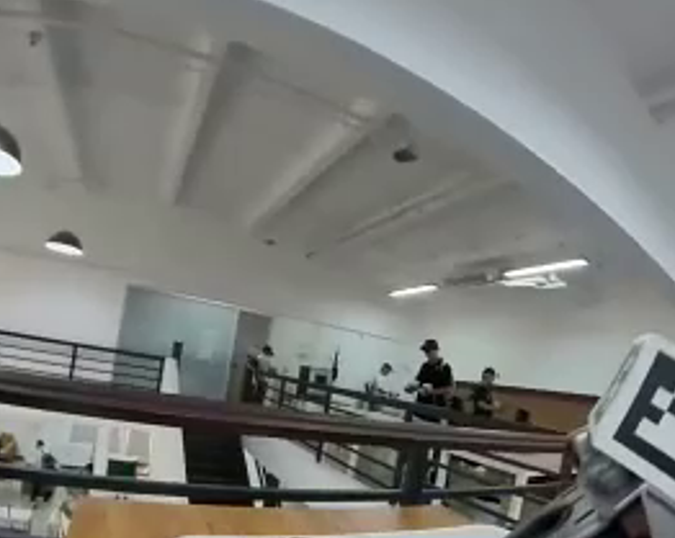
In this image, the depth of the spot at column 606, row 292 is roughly 5.239 metres.
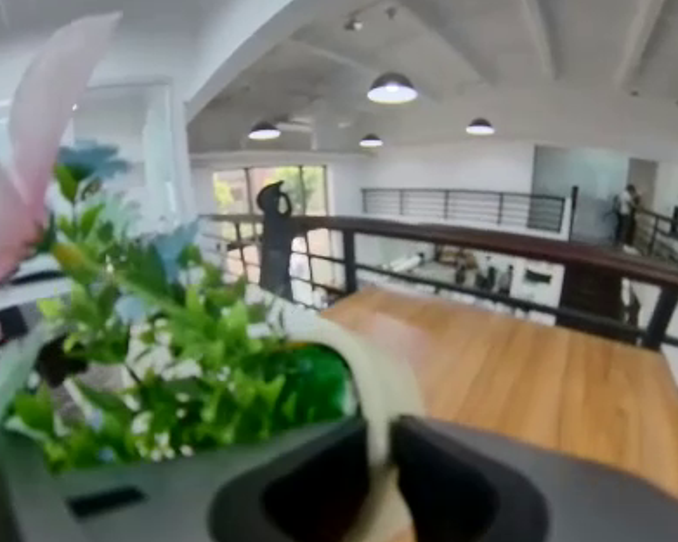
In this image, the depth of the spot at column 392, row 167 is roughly 7.545 metres.
